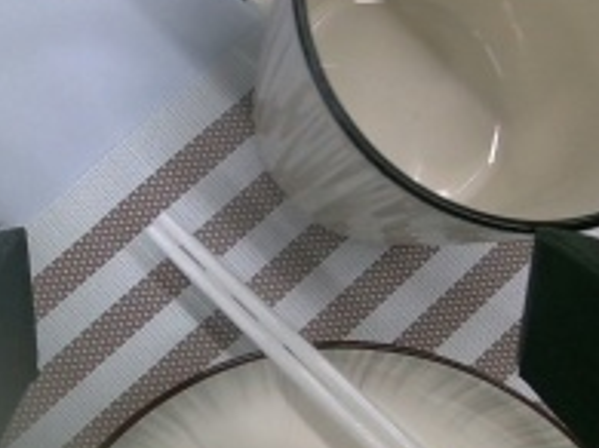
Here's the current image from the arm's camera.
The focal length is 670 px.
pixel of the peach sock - Peach sock not found.
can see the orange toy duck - 0.
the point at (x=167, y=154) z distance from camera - 8.3 inches.
